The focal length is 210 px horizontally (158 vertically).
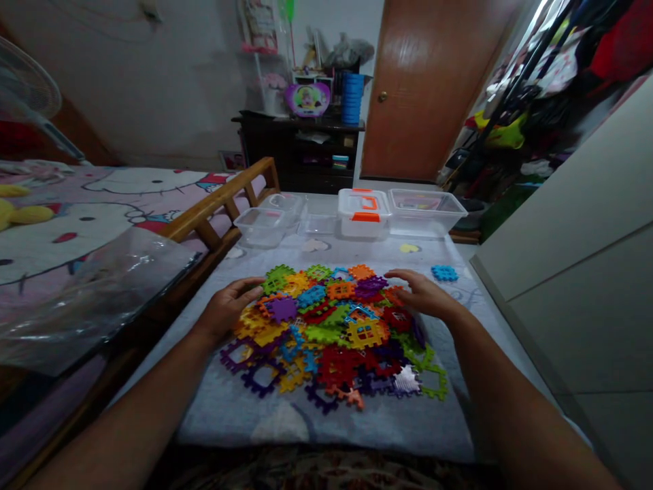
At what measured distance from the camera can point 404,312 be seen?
395mm

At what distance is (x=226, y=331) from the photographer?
1.188ft

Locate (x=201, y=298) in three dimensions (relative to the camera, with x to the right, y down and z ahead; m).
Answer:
(-0.242, 0.138, 0.446)

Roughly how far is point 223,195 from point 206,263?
10.57 inches

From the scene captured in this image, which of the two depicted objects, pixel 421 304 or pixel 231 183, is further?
pixel 231 183

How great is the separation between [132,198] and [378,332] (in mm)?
1136

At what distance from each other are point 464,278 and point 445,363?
0.251 meters

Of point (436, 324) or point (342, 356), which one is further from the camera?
point (436, 324)

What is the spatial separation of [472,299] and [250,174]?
0.857 m

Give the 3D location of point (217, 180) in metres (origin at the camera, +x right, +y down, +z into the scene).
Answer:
(-0.521, -0.416, 1.075)

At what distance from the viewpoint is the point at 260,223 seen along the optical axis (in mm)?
636

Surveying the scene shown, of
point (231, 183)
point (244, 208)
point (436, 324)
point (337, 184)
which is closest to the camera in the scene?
point (436, 324)

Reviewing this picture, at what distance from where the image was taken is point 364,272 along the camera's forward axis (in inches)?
19.11

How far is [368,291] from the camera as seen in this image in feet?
1.331

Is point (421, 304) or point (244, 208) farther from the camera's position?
point (244, 208)

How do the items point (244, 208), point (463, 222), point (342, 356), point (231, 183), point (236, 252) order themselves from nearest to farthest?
1. point (342, 356)
2. point (236, 252)
3. point (231, 183)
4. point (244, 208)
5. point (463, 222)

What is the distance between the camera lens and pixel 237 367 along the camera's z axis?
1.106ft

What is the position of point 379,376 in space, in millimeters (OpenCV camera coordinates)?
(80, 262, 315)

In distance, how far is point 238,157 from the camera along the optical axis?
91.96 inches

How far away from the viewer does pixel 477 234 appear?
1.428m

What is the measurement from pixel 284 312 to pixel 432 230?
1.721 feet

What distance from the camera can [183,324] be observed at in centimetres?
40.1

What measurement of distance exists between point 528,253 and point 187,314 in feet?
3.913
